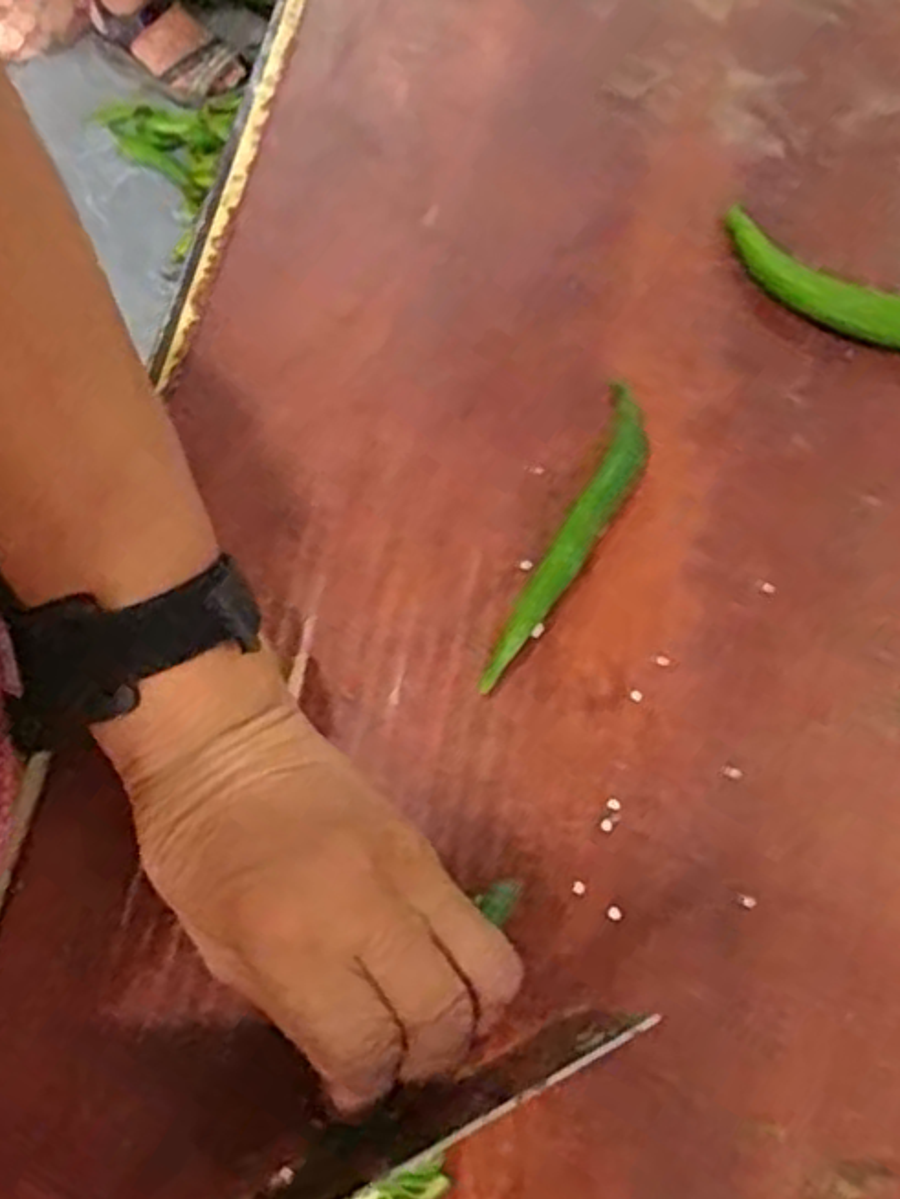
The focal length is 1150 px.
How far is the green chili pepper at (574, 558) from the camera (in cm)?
40.9
